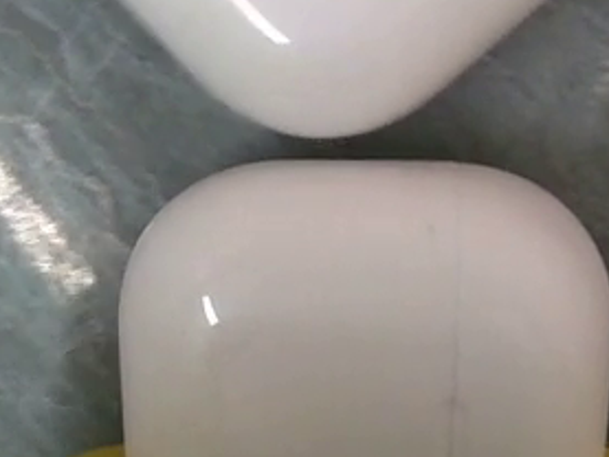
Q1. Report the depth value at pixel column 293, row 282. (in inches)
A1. 3

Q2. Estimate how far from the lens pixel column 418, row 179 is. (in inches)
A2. 3

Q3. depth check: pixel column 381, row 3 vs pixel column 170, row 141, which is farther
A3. pixel column 170, row 141

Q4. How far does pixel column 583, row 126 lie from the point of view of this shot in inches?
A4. 3

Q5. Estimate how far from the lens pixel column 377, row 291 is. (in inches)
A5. 3

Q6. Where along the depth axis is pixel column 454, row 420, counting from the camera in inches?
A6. 3

